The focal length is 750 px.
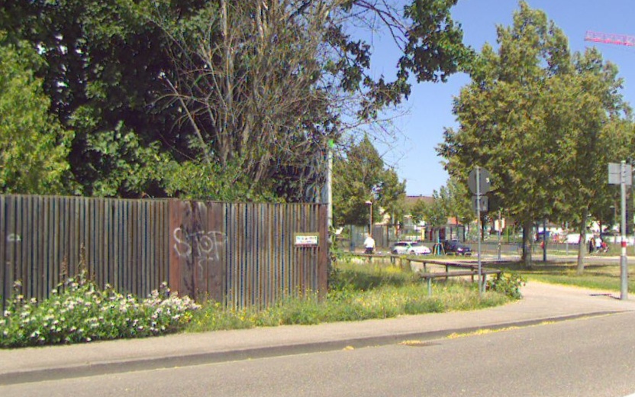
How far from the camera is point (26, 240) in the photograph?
35.5 feet

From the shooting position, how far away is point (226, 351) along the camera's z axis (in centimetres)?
990

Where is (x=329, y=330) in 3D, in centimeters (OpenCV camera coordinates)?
(17, 191, 1127)

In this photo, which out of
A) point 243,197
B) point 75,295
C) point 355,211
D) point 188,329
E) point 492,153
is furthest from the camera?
point 355,211

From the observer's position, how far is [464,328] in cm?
1273

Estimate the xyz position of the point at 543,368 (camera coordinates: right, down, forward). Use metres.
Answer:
(2.59, 1.88, 8.73)

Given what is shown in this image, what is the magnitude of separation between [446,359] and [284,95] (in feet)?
22.3

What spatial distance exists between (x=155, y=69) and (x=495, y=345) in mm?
11811

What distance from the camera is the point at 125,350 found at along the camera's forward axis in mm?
9219

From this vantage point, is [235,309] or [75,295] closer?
[75,295]

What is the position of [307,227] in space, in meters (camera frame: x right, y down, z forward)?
(-0.20, 0.51, 14.09)

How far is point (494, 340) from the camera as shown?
1115 cm

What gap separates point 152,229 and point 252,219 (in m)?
1.96

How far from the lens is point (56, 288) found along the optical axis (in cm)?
1077

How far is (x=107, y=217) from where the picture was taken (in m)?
11.7

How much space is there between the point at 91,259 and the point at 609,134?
24.6 meters

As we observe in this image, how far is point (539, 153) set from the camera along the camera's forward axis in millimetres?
31614

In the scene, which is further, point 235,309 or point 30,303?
point 235,309

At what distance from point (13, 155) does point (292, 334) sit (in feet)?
16.3

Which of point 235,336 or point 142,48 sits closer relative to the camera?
point 235,336

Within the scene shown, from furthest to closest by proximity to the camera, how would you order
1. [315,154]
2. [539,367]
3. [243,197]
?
[315,154] > [243,197] > [539,367]

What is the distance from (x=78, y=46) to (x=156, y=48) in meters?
1.84

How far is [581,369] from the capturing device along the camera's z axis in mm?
8617
